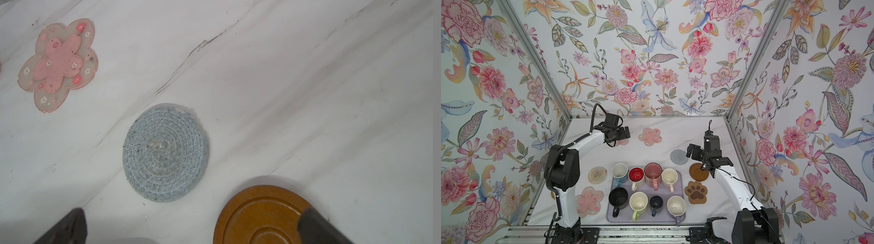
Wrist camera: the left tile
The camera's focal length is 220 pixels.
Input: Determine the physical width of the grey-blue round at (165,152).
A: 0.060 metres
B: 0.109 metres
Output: B
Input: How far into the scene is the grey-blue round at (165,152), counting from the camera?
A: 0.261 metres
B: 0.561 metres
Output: A
